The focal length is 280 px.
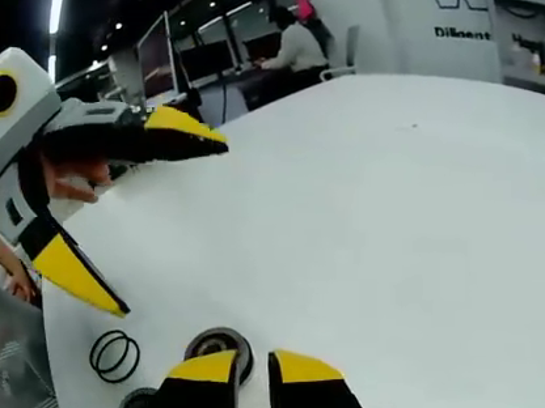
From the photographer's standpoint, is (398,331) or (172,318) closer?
(398,331)

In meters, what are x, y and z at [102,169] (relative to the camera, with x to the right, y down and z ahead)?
(-0.128, -0.028, 0.181)

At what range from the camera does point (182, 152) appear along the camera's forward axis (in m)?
0.169

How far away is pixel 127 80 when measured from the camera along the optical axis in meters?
4.261

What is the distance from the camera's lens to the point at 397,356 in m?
0.135

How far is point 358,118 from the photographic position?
507 mm

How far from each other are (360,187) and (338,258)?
0.111 m

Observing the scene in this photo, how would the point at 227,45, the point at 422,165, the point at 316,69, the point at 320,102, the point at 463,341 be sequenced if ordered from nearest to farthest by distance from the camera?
the point at 463,341
the point at 422,165
the point at 320,102
the point at 316,69
the point at 227,45

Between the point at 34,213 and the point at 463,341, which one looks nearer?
the point at 34,213

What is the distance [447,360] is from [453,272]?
0.072 m

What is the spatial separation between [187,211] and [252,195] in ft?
0.287

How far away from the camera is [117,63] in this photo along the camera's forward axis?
4023 mm

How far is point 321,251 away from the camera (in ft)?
0.755

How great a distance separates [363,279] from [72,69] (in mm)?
5497

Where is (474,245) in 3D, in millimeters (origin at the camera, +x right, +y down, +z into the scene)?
(170, 32, 185)

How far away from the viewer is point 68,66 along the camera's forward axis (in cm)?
345.0

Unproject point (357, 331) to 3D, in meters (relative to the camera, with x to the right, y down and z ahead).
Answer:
(0.055, 0.081, 0.158)

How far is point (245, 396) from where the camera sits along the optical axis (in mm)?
135

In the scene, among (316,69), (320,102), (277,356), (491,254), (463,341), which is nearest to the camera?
(277,356)

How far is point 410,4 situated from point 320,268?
250.2cm

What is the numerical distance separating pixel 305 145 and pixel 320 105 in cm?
27.1

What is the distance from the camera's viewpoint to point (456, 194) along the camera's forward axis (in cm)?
24.6
